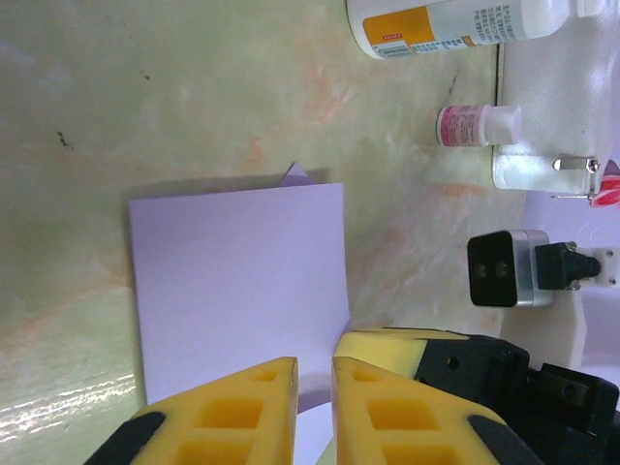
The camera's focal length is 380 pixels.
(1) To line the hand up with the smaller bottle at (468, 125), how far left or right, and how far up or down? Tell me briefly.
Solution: About 10.4 centimetres to the right and 0.9 centimetres up.
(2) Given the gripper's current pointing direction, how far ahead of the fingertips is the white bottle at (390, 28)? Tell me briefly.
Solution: Roughly 12.6 centimetres.
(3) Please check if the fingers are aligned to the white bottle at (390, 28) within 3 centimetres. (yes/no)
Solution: no
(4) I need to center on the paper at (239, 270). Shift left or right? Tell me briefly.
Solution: Left, that's it.
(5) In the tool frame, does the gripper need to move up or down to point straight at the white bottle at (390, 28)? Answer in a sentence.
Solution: To aim directly at the white bottle at (390, 28), the end effector must shift, in its own frame, up.
